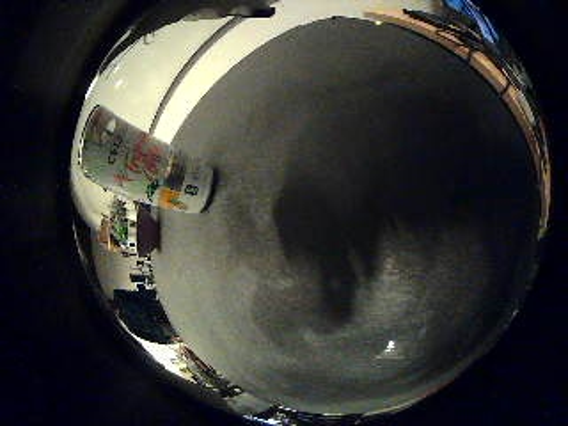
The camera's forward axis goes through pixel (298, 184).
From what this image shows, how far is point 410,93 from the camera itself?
71 mm

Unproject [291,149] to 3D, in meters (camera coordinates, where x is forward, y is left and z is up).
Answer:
(0.094, 0.014, 0.023)

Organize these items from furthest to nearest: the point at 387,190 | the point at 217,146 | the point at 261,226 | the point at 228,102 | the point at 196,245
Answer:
the point at 228,102 > the point at 217,146 > the point at 196,245 > the point at 261,226 > the point at 387,190

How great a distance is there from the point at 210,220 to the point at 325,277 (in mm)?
119

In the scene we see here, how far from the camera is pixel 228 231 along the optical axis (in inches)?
3.78

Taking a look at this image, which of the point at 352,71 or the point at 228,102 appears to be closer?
the point at 352,71

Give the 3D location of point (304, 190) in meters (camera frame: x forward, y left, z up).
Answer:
(0.081, 0.004, -0.005)

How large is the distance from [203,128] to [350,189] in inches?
10.91

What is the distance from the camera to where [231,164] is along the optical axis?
0.389 ft

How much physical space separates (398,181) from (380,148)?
0.071 feet

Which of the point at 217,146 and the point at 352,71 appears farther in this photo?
the point at 217,146

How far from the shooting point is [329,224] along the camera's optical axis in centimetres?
6.9

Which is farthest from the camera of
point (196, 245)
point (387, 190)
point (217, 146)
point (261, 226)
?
point (217, 146)

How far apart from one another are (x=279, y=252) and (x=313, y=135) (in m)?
0.081

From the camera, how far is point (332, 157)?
81 millimetres

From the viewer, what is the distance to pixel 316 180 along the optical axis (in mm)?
80

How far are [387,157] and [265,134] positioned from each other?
3.87 inches

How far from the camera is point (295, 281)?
66 millimetres

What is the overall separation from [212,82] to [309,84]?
526 mm

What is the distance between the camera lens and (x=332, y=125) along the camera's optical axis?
0.287ft

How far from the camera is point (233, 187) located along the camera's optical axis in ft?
0.353

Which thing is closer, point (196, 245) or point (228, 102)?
point (196, 245)

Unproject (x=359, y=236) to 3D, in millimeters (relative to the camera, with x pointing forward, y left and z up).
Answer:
(61, -24, -27)
